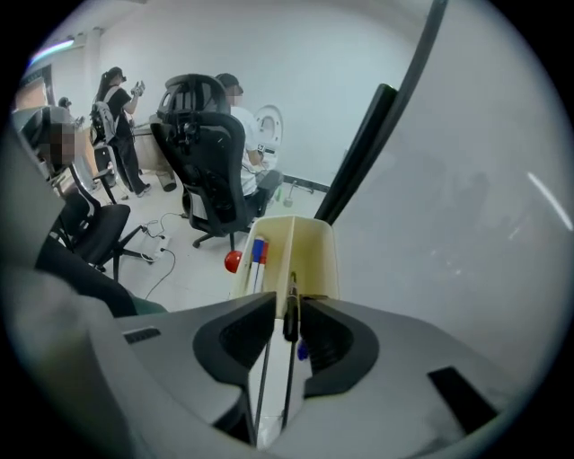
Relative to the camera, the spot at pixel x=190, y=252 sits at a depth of 90 cm.
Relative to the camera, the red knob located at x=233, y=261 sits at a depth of 16 cm.
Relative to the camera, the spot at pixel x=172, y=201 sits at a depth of 113 cm.
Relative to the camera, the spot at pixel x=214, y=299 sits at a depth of 76 cm.
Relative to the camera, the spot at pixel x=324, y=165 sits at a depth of 164 cm.
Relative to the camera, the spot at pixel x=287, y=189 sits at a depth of 165 cm.
